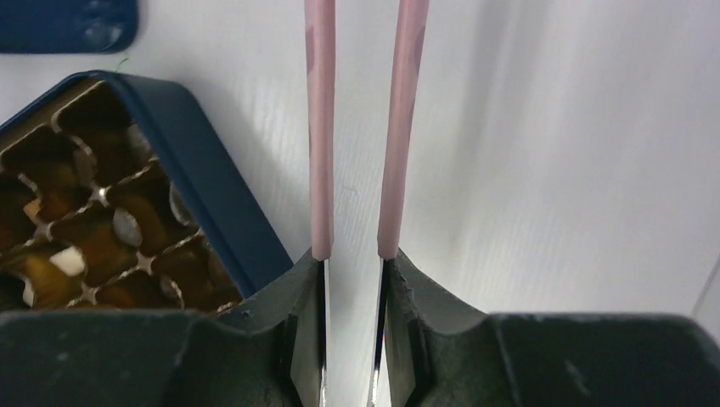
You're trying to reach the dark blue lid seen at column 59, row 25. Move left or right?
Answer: Hmm, left.
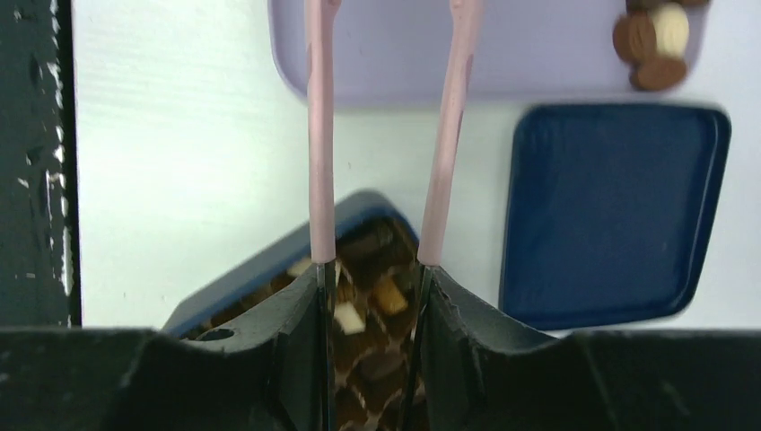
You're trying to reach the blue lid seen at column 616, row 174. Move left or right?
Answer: Hmm, right.
